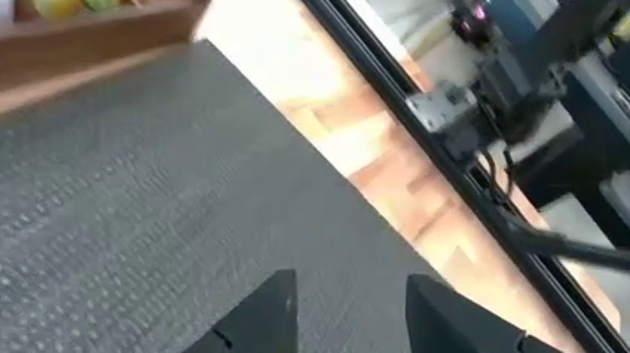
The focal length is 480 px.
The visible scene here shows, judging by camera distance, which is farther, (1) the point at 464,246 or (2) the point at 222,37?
(1) the point at 464,246

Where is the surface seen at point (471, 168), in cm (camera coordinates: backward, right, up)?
(-62.8, 20.4, 1.0)

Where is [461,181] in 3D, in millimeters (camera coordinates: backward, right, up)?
(-601, 182, -7)

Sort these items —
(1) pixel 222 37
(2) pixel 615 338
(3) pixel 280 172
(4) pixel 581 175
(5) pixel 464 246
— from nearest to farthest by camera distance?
(3) pixel 280 172 → (1) pixel 222 37 → (5) pixel 464 246 → (2) pixel 615 338 → (4) pixel 581 175

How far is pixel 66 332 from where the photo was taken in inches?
9.43

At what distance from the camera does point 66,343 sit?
0.775 feet

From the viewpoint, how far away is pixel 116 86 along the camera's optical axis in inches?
14.12

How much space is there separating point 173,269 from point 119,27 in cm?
17.8

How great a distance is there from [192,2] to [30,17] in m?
0.135

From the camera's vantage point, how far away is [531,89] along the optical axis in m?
0.528

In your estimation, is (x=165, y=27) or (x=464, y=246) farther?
(x=464, y=246)

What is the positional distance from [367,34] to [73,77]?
42.6 centimetres

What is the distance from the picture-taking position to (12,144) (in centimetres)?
28.2

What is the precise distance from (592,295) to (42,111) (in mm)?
696

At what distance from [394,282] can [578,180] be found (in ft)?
2.027

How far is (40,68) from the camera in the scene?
0.315 meters

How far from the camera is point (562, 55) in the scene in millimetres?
503

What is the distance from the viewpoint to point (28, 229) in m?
0.259

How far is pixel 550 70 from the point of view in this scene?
51.4 centimetres

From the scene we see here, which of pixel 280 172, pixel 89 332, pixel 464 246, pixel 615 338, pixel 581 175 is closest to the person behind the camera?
pixel 89 332

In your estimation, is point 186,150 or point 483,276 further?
point 483,276

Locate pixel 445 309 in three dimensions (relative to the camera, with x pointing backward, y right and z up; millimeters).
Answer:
(-85, 23, -24)

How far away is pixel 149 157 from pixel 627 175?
3.100 ft
